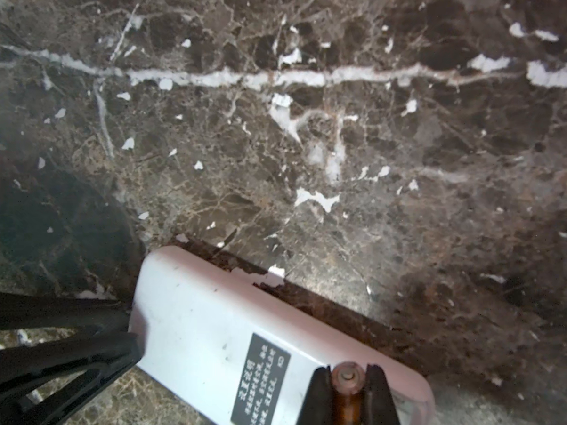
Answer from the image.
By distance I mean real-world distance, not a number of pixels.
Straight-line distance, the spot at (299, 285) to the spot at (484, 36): 11.2 centimetres.
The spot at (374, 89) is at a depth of 11.6 centimetres.
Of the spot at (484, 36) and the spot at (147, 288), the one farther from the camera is the spot at (147, 288).
